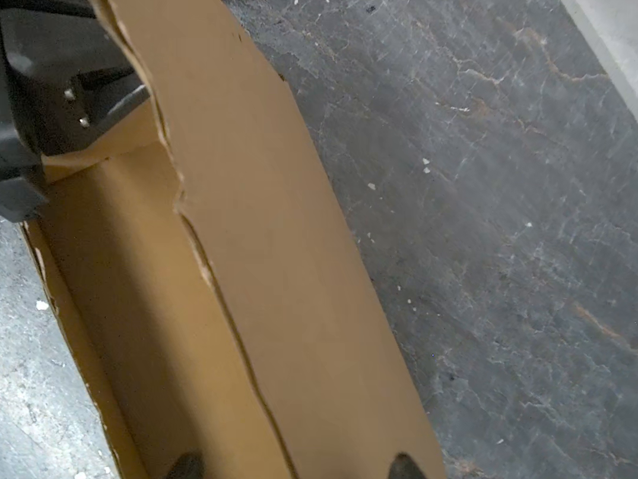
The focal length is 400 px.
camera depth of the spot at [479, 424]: 34 centimeters
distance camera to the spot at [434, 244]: 34 centimeters
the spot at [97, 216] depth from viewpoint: 26 centimeters
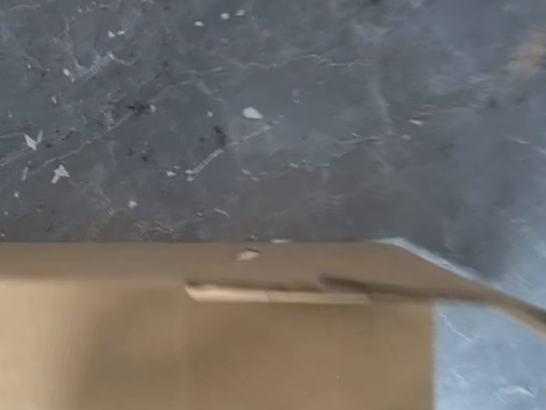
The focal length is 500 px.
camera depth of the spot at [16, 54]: 26 centimeters
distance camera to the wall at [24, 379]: 10 centimeters
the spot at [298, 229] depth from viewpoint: 26 centimeters
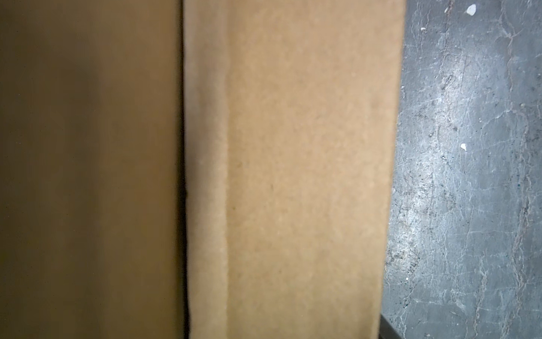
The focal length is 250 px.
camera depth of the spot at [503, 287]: 21 centimeters
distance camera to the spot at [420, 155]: 21 centimeters
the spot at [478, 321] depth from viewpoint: 21 centimeters
